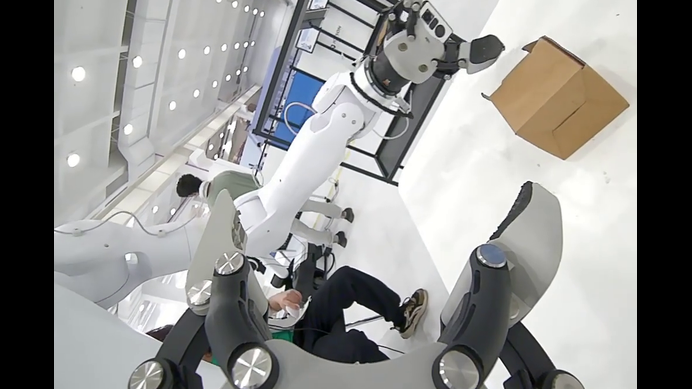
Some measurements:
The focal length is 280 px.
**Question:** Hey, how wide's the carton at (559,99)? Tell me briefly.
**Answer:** 0.116 m wide.

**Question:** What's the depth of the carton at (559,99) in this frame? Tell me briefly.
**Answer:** About 0.268 m from the camera.

